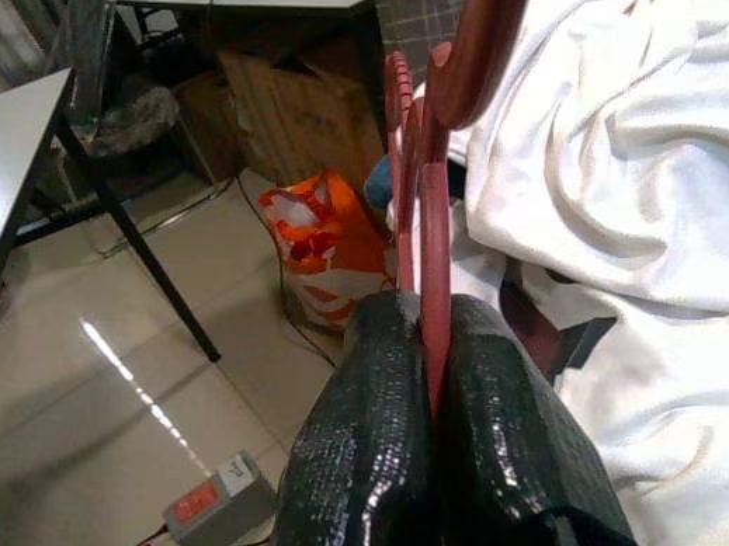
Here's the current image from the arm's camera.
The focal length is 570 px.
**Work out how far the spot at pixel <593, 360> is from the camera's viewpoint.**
About 201mm from the camera.

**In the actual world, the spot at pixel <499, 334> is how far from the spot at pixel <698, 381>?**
Estimated: 134mm.

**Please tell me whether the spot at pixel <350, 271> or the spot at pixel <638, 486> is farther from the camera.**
The spot at pixel <350, 271> is farther.

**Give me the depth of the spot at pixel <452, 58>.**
67mm, roughly.

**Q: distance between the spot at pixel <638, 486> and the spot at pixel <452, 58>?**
The distance is about 153mm.

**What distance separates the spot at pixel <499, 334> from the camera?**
Roughly 75mm from the viewpoint.

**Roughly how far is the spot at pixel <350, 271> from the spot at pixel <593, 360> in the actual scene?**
They're about 943mm apart.

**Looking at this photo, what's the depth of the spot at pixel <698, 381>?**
Close to 174mm.

